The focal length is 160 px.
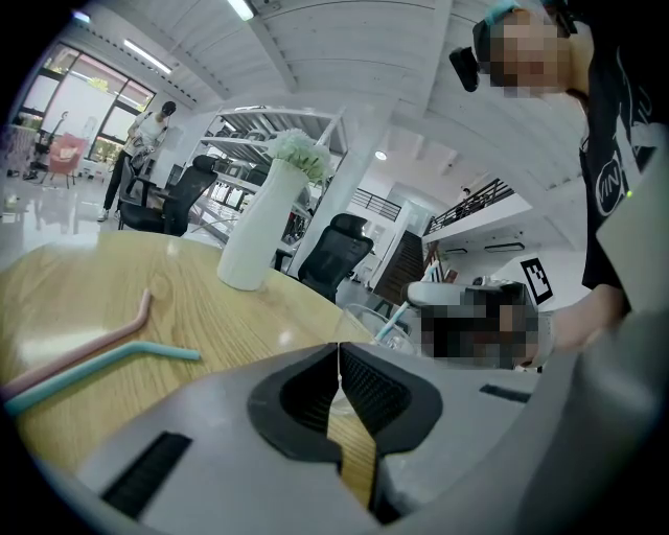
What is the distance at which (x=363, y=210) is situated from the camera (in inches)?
288.21

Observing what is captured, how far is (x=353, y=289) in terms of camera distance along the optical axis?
10.312ft

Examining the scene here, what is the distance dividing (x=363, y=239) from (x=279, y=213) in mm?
936

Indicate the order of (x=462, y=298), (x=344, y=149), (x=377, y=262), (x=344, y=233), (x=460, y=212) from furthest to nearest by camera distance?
(x=460, y=212) > (x=377, y=262) > (x=344, y=149) > (x=344, y=233) > (x=462, y=298)

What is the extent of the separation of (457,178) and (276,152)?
822.6 cm

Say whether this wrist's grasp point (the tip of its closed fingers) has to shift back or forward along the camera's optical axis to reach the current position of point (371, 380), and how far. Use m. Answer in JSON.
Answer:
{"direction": "back", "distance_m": 0.036}

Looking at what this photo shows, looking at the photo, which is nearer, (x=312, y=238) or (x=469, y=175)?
(x=312, y=238)

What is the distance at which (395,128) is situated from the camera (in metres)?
4.738

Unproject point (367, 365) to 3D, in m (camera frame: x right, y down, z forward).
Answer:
(0.017, 0.054, 0.076)

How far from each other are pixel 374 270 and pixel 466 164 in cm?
557.8

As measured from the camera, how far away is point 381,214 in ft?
23.978

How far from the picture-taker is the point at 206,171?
108.8 centimetres

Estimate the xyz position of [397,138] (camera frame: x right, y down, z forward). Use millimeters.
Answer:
(2594, -5323, 5273)

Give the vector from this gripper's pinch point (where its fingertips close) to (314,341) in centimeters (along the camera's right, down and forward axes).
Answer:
(-4.3, 6.9, 13.2)

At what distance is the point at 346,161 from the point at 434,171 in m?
6.929

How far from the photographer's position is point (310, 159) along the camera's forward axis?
22.9cm

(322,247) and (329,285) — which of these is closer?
(329,285)

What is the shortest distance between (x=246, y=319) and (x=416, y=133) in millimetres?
2518

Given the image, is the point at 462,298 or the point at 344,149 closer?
the point at 462,298

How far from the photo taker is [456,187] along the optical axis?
5.555 m

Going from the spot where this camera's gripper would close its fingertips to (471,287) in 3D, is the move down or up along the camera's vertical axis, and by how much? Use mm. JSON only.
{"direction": "up", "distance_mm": 30}

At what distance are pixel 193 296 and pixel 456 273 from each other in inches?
161.87

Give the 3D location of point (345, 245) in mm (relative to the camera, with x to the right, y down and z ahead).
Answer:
(78, -162, 1202)

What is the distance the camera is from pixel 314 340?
0.245m

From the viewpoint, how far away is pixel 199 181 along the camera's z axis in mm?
1064

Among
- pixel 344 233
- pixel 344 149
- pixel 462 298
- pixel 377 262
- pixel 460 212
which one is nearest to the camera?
pixel 462 298

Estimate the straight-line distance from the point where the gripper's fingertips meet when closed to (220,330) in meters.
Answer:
0.155
